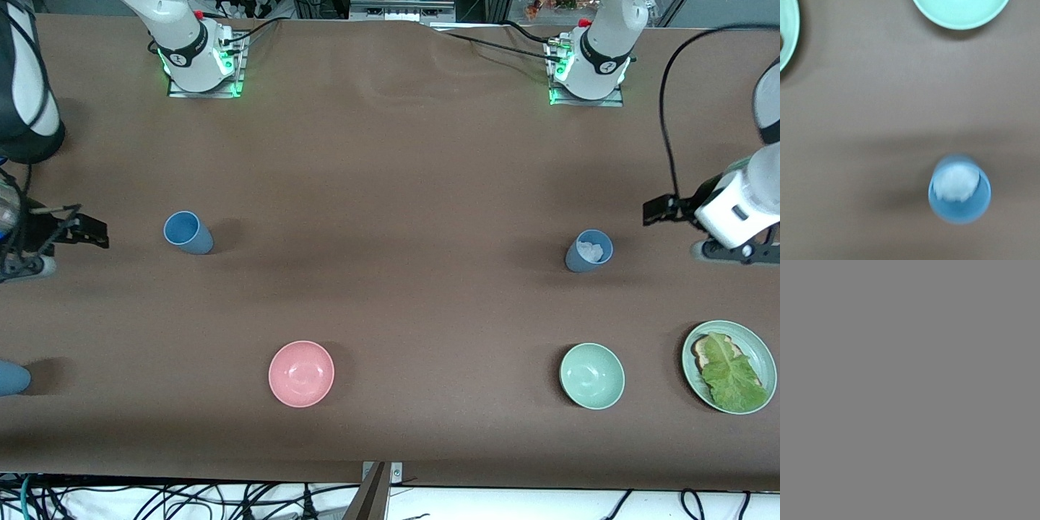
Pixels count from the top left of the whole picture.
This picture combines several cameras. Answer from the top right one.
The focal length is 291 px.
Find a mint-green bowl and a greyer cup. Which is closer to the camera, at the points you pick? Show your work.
Mint-green bowl: pixel (961, 0), depth ≈ 38.6 cm
Greyer cup: pixel (959, 189), depth ≈ 44.6 cm
Depths: 38.6 < 44.6
Closer: mint-green bowl
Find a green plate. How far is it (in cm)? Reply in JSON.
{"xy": [784, 48], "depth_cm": 39.9}
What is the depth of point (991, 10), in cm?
36.5
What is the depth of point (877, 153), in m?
0.45
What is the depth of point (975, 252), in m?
0.51
